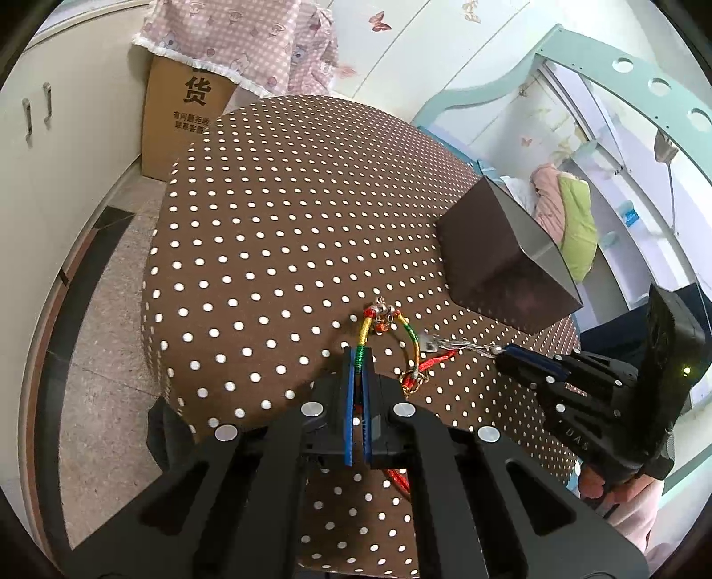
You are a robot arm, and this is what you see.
Find the distance between point 252,188 and the camera. (Unit: meters) A rough figure will do. Just the number. 0.16
Looking at this photo, what's the depth of point 145,251 (meters)? A rough figure will do. Just the number. 0.73
i need the depth for point 560,209
(Unit: meters) A rough figure will do. Just the number. 1.09
